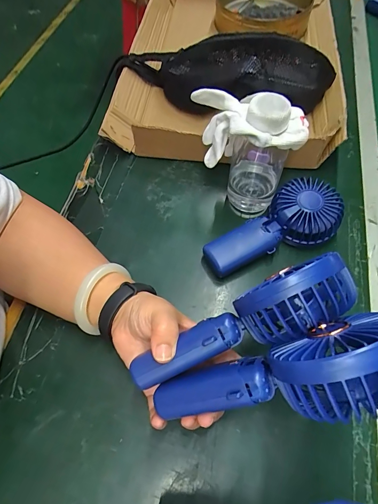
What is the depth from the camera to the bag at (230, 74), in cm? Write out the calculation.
Edge pixels: (117, 70), (335, 71)
True size across the view ≈ 34.4 cm
Size in the image = sqrt((335 - 117)^2 + (71 - 70)^2) = 218 px
Focal length ≈ 320 px
Depth = focal length * true size / size in the image = 320 * 34.4 / 218 = 50.5 cm
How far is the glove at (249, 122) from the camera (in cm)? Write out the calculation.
Edge pixels: (202, 133), (308, 133)
True size across the view ≈ 11.9 cm
Size in the image = 308 - 202 = 106 px
Depth = focal length * true size / size in the image = 320 * 11.9 / 106 = 35.9 cm
